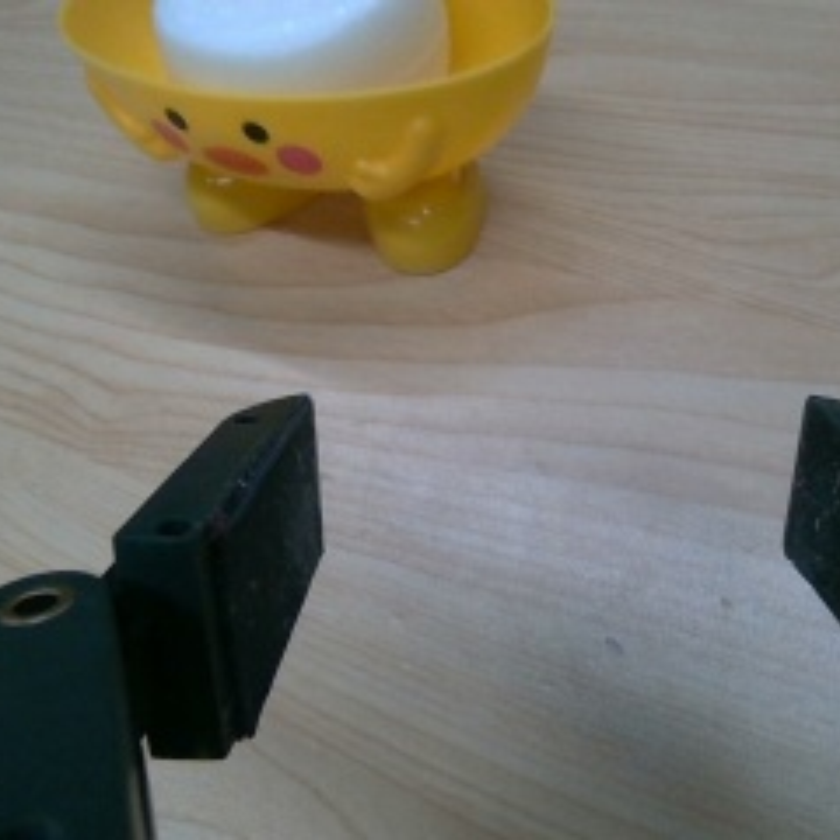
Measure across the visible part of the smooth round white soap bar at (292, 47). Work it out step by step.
Physical span ~ 6.2 cm
Edge pixels: (162, 47), (446, 47)
Span in the image = 446 - 162 = 284 px
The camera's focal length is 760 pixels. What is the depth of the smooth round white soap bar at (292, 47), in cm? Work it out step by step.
Distance from the camera = focal length * physical span / span in the image = 760 * 6.2 / 284 = 16.6 cm
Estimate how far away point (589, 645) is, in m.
0.141
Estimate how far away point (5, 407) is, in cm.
19.1
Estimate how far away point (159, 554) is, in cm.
6.8
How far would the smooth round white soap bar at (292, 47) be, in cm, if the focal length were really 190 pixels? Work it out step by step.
Distance from the camera = focal length * physical span / span in the image = 190 * 6.2 / 284 = 4.1 cm
